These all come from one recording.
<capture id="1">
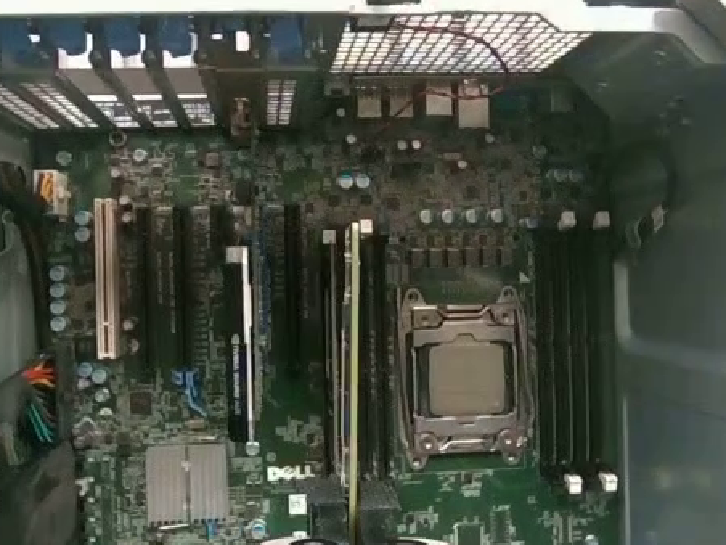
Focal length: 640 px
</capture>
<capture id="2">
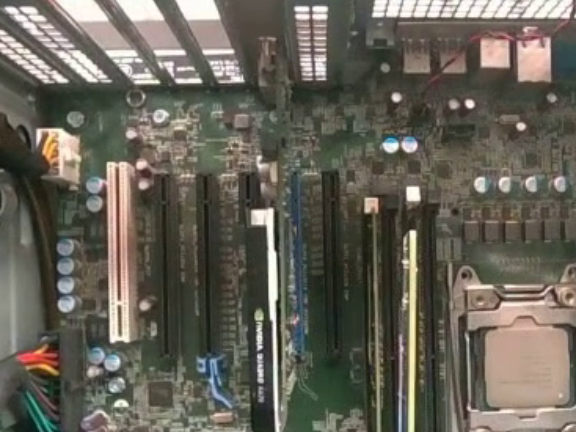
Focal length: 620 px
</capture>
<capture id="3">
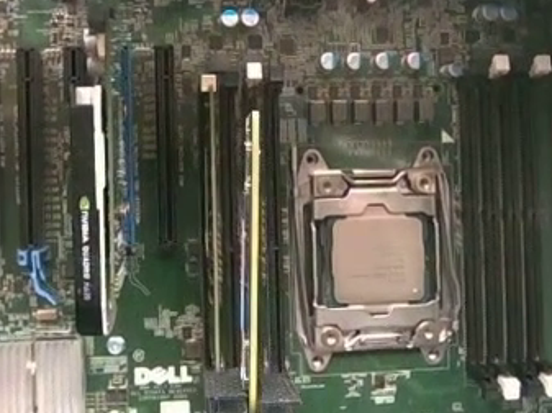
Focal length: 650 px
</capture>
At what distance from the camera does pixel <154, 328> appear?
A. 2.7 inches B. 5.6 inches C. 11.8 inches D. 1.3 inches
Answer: C
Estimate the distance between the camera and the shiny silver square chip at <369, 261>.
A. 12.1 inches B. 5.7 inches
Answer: A
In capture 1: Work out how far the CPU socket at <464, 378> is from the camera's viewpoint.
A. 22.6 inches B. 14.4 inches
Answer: B
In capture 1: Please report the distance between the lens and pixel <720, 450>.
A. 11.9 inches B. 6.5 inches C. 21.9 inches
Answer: A
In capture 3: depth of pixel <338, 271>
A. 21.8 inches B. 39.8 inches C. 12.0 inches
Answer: C
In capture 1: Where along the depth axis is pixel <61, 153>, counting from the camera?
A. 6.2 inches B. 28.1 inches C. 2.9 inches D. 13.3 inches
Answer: D
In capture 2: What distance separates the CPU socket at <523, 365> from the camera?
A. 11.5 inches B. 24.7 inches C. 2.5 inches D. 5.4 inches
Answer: A
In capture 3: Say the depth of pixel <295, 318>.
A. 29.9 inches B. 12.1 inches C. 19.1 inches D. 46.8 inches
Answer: B
